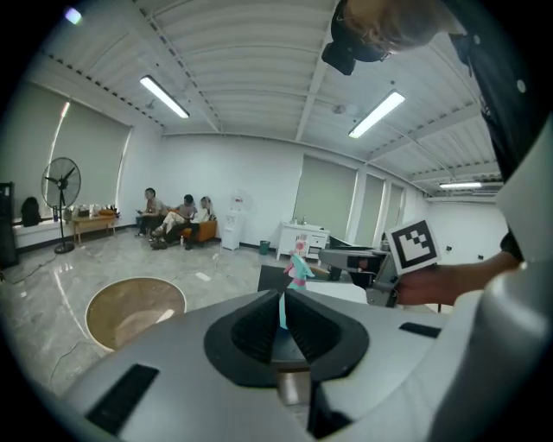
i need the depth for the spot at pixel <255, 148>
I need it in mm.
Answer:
2831 millimetres or so.
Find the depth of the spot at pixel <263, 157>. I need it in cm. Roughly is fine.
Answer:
About 287 centimetres.
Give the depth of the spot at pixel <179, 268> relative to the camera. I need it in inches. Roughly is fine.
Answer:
The spot at pixel <179, 268> sits about 62 inches away.
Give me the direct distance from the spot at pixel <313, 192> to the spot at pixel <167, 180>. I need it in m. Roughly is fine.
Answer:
3.83 metres or so.
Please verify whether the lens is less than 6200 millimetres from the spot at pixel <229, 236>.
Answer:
Yes.
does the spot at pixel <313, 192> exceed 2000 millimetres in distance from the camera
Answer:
Yes.
